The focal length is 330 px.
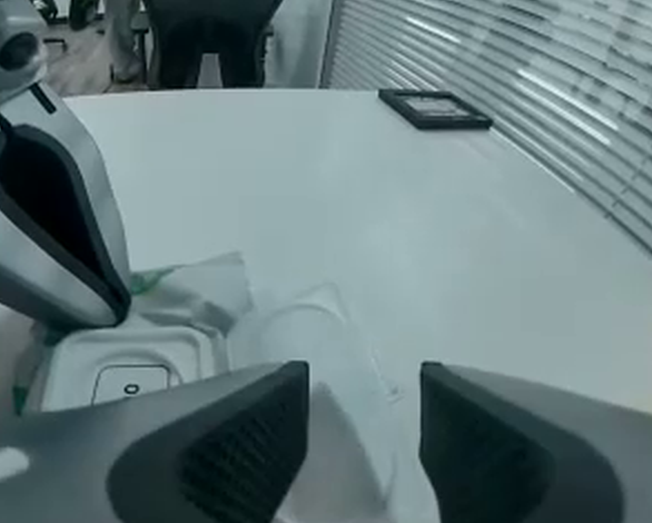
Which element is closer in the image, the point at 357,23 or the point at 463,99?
the point at 463,99

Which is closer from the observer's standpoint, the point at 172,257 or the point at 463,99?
the point at 172,257

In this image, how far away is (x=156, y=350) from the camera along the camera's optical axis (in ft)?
0.429

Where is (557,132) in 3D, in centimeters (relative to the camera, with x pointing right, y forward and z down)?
(35.5, 42.0, -18.8)

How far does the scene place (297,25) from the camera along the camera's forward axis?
119.6 cm

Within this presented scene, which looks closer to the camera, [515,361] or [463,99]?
[515,361]

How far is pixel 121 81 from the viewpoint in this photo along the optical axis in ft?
7.191

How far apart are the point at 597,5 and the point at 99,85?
300.0 cm

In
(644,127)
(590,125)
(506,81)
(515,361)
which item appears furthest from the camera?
(506,81)

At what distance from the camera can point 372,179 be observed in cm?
34.1

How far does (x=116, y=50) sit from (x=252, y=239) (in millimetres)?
2820

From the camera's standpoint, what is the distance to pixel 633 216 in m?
0.352

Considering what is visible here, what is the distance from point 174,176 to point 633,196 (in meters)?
0.557

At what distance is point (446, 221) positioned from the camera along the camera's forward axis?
31.1 cm

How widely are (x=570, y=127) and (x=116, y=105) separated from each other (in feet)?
2.086

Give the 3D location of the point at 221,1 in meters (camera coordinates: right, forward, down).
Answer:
(-0.399, 0.963, -0.898)

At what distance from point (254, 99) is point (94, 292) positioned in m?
0.382

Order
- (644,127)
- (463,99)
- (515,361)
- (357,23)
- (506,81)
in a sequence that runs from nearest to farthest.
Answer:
(515,361)
(644,127)
(506,81)
(463,99)
(357,23)

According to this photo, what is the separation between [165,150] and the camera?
318mm

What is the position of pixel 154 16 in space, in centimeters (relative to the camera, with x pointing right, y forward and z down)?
(-65.4, 97.4, -85.3)

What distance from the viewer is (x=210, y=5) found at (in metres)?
0.972

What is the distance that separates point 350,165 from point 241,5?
1.093 metres

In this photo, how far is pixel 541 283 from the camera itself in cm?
27.1
